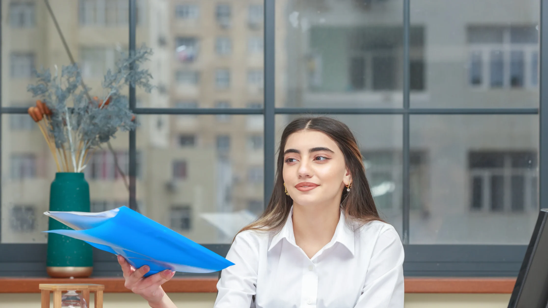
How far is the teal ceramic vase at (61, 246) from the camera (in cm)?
392.3
